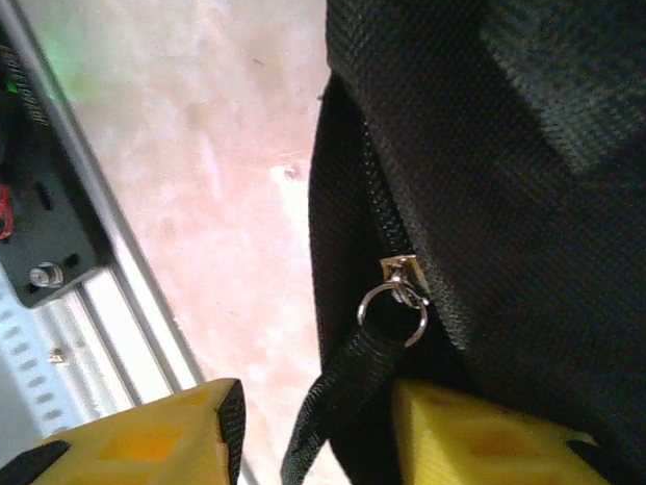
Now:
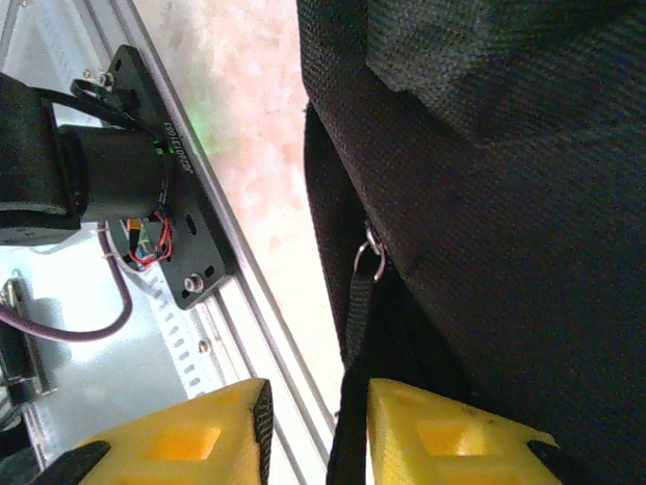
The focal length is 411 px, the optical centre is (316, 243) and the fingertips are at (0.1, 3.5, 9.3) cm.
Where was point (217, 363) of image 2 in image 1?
[80, 376]
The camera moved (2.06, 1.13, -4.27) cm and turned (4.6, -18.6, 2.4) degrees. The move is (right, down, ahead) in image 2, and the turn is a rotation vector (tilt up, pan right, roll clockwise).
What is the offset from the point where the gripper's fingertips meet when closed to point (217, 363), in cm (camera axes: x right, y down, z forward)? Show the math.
In image 1: (80, 376)
Lens distortion: small
Corrected for the turn = (80, 376) rotated by (-4.6, 18.6, -2.4) degrees = (236, 402)
Shift in y = 402 − 363 = 39 px
Pixels from centre = 402 − 243 = 159 px
Depth = (focal length × move down − pixels from centre × move ahead) / shift = (411 × 1.13 − 159 × (-4.27)) / 39 = (464.43 − (-678.93)) / 39 = 1143.36 / 39 = 29.3 cm
Right of the camera = (x − centre x) × depth / focal length = (217 − 316) × 29.3 / 411 = -7.1 cm
Down from the camera = (y − centre y) × depth / focal length = (363 − 243) × 29.3 / 411 = 8.6 cm
Offset = (right, down, depth) − fingertips = (-7.1, 8.6, 29.3) − (0.1, 3.5, 9.3) = (-7.2, 5.1, 20.0) cm
Between the fingers? no
